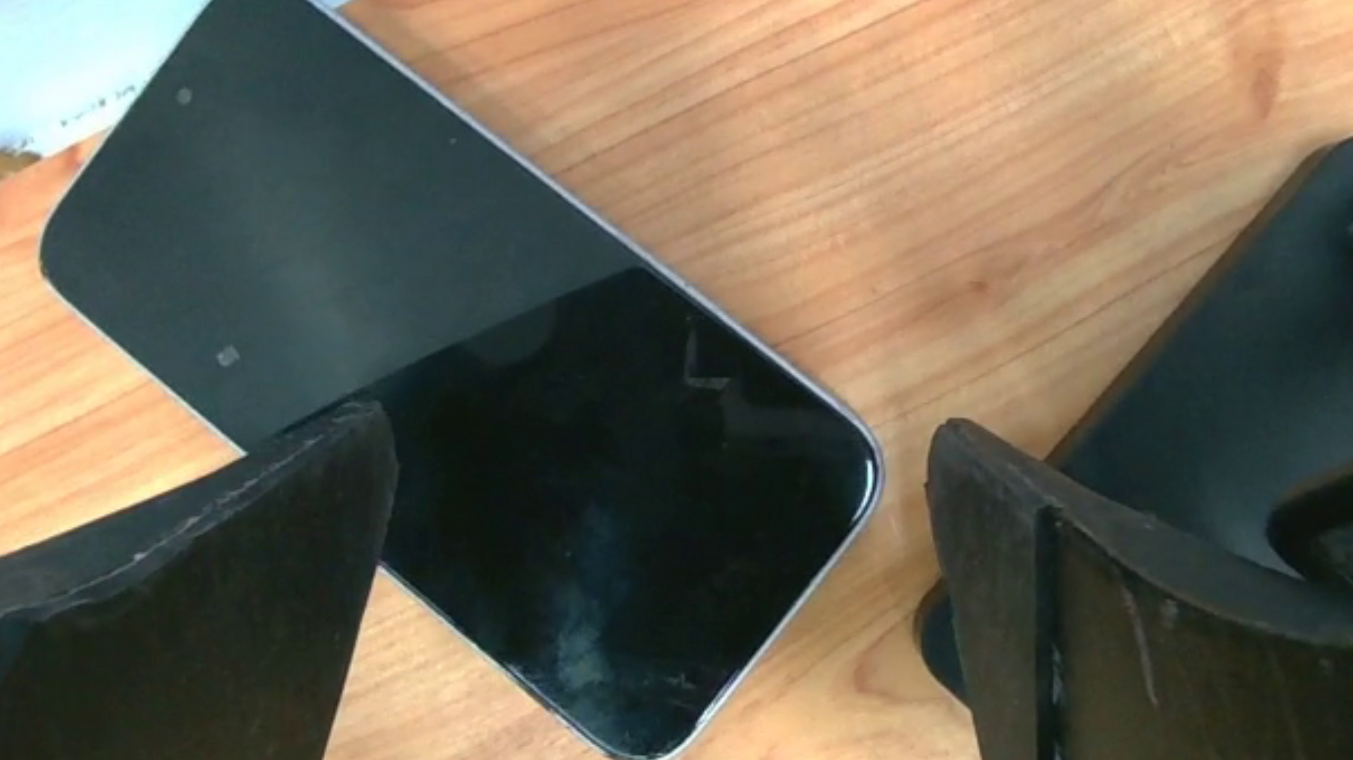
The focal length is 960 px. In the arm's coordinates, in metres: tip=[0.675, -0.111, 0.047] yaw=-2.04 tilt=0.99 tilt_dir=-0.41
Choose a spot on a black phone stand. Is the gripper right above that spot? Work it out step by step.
Black phone stand: pixel (1300, 363)
Spot straight below the gripper: (666, 427)
Error right in the picture ≈ 0.101 m
Error up in the picture ≈ 0.010 m
Picture right, in the arm's axes = (cos(yaw), sin(yaw)) = (cos(-2.04), sin(-2.04)) = (-0.452, -0.892)
Picture up, in the arm's axes = (-sin(yaw), cos(yaw)) = (0.892, -0.452)
Move = error right × picture right + error up × picture up = 0.101 × (-0.452, -0.892) + 0.010 × (0.892, -0.452) = (-0.037, -0.095) m
Target = tip + move = (0.675, -0.111) + (-0.037, -0.095) = (0.638, -0.206) m
Length of the move = √((-0.037)² + (-0.095)²) = 0.102 m
Lined up (within 0.02 m)? 0.102 ≥ 0.02, so no
